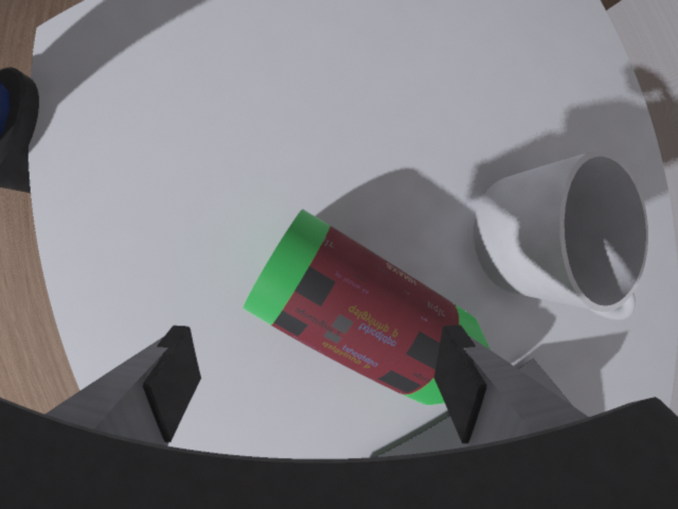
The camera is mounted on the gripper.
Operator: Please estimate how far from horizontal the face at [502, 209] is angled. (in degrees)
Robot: 90
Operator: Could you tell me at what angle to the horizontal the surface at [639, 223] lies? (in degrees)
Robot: 89
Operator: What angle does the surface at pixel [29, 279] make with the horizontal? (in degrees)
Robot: 0
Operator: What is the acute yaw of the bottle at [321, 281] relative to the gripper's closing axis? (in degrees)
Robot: 32
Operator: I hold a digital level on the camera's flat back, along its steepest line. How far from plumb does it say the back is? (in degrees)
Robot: 83
